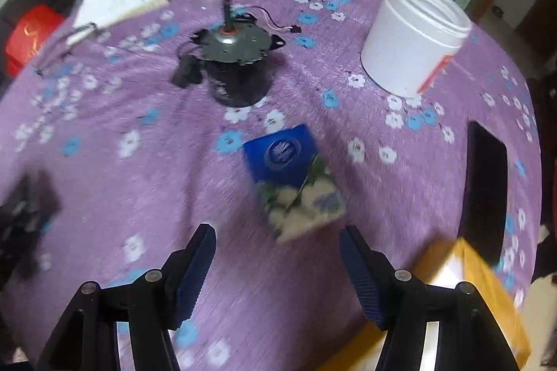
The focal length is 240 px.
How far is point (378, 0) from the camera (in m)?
0.291
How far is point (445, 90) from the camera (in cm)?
23.4
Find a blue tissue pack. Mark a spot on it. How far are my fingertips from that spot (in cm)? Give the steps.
Where the fingertips would meet: at (277, 233), depth ≈ 12.9 cm
Blue tissue pack: at (300, 198), depth ≈ 15.8 cm
Ahead = object depth - fingertip depth = 15.8 - 12.9 = 2.9 cm
Right of the fingertips ≈ 1.5 cm
Down from the fingertips ≈ -1.6 cm
Total distance = sqrt(ahead^2 + right^2 + down^2) = sqrt(2.9^2 + 1.5^2 + (-1.6)^2) = 3.6 cm
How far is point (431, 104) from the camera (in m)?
0.225
